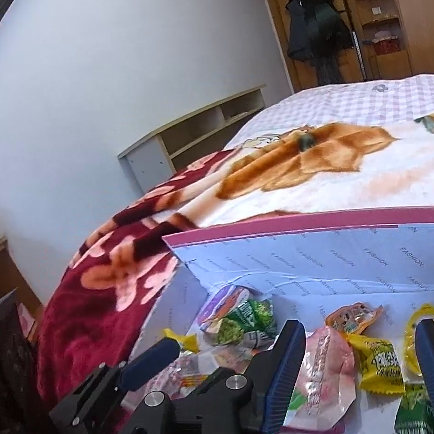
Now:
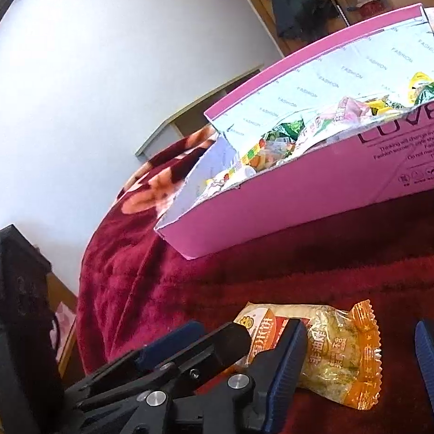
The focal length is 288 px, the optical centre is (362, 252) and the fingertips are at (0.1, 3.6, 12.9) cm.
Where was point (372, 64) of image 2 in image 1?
[370, 257]
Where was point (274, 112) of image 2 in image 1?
[243, 266]
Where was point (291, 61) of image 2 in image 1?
[266, 225]
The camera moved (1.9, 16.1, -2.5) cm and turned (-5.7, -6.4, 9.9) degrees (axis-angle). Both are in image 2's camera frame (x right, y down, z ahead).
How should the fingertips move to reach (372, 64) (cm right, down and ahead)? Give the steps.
Match in image 1: (370, 257)
Lens distortion: too large to triangulate
Depth by eye ≈ 23.5 cm
Right of the camera ≈ 1.0 cm
Down from the camera ≈ -18.1 cm
From the fingertips = (right, down, depth) − fingertips = (1.0, -18.1, 23.5) − (0.1, 3.6, 12.9) = (0.9, -21.7, 10.6) cm
Between the fingers? no
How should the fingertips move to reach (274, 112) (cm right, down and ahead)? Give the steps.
Match in image 1: (243, 266)
Lens distortion: too large to triangulate
Depth by eye ≈ 28.8 cm
Right of the camera ≈ -9.9 cm
Down from the camera ≈ -15.8 cm
From the fingertips = (right, down, depth) − fingertips = (-9.9, -15.8, 28.8) − (0.1, 3.6, 12.9) = (-10.0, -19.4, 15.9) cm
Between the fingers? no
